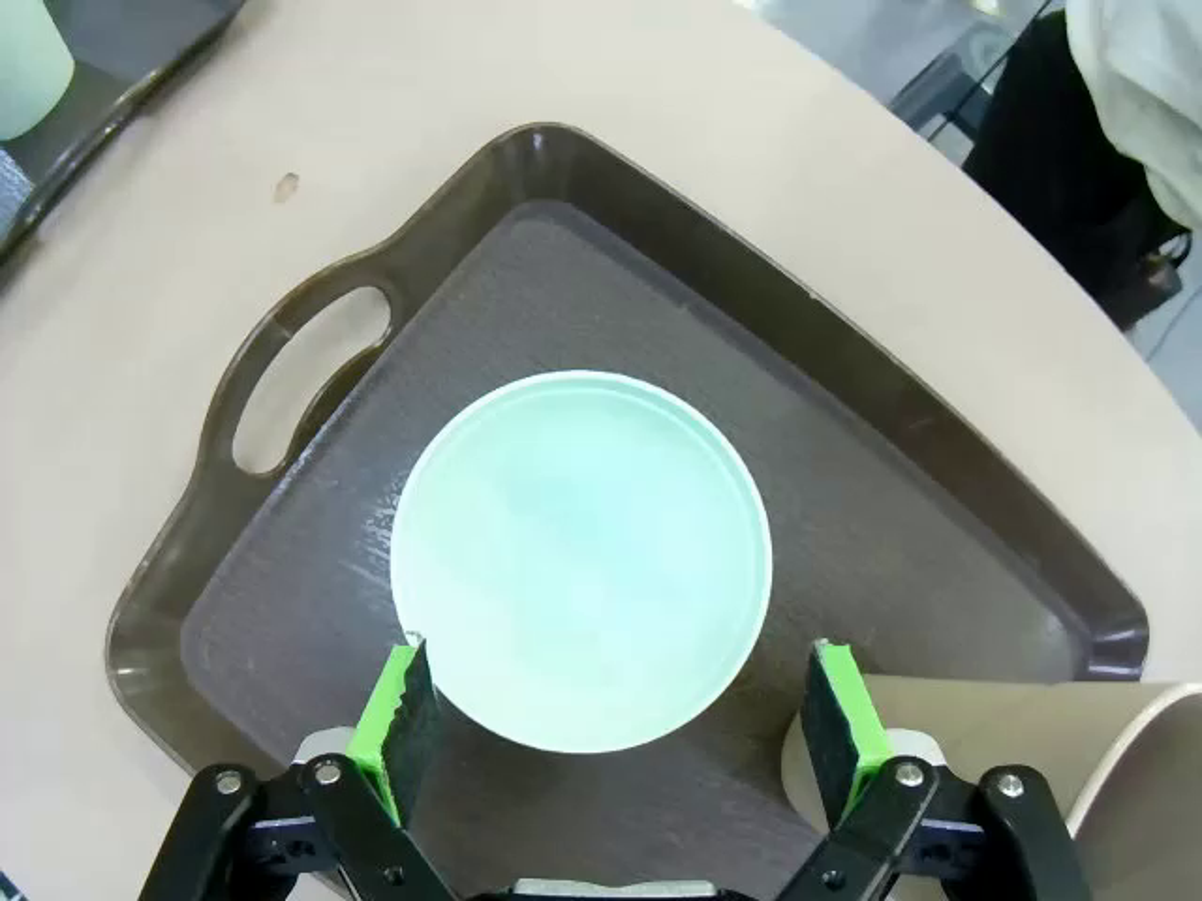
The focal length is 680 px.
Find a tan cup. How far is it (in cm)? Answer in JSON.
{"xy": [1116, 749], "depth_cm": 9.8}
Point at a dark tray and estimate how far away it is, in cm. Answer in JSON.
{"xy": [553, 258], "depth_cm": 26.3}
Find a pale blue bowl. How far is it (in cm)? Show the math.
Pixel: (583, 545)
Endpoints: (391, 562), (770, 562)
Apparent size = 770 - 391 = 379 px
True size ≈ 11.3 cm
Depth = focal length * true size / apparent size = 680 * 11.3 / 379 = 20.3 cm
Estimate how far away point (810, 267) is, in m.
0.282
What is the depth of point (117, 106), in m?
0.240
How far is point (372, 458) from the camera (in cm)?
24.2
